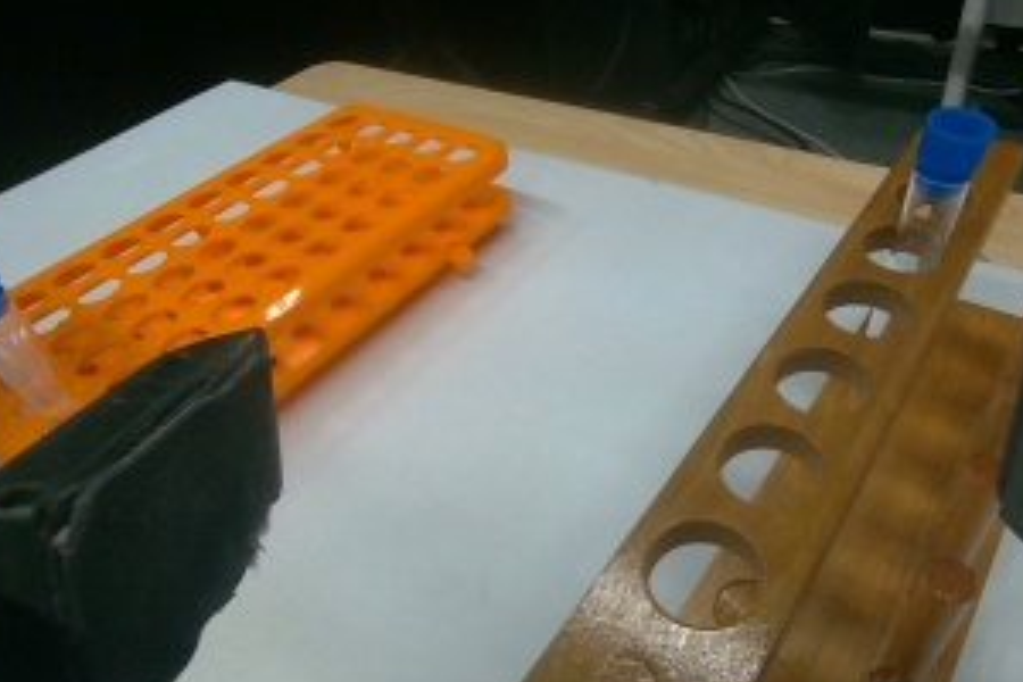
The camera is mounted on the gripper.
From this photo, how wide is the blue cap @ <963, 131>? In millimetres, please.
15 millimetres.

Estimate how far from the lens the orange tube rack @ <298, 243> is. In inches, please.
12.5 inches.

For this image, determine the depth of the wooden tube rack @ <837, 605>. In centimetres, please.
20.7 centimetres.

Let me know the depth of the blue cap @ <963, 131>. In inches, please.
7.2 inches.

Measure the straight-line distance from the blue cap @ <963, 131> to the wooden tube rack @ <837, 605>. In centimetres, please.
13.1 centimetres.

